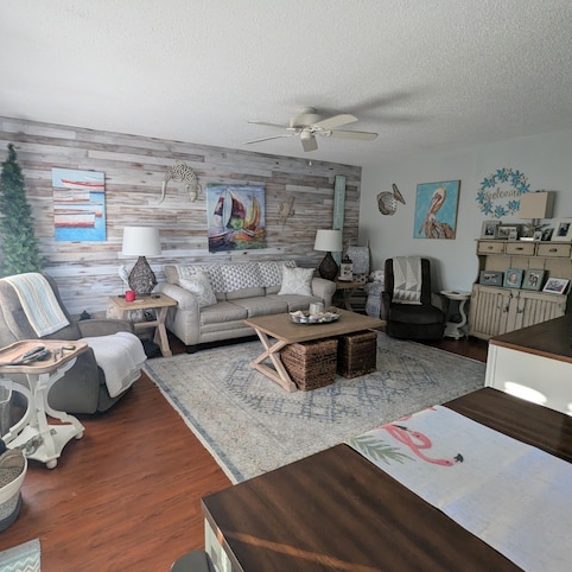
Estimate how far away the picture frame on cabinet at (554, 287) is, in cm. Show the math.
Edge pixels: (544, 284), (567, 287)
Real size ≈ 24.1 cm
Size in the image = sqrt((567 - 544)^2 + (287 - 284)^2) = 23 px
Focal length ≈ 360 px
Depth = focal length * real size / size in the image = 360 * 24.1 / 23 = 377.2 cm
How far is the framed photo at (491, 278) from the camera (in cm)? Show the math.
Edge pixels: (478, 277), (503, 279)
Real size ≈ 28.6 cm
Size in the image = sqrt((503 - 478)^2 + (279 - 277)^2) = 25 px
Depth = focal length * real size / size in the image = 360 * 28.6 / 25 = 411.8 cm
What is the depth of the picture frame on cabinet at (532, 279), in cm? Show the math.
Edge pixels: (522, 280), (544, 280)
Real size ≈ 22.9 cm
Size in the image = 544 - 522 = 22 px
Depth = focal length * real size / size in the image = 360 * 22.9 / 22 = 374.7 cm
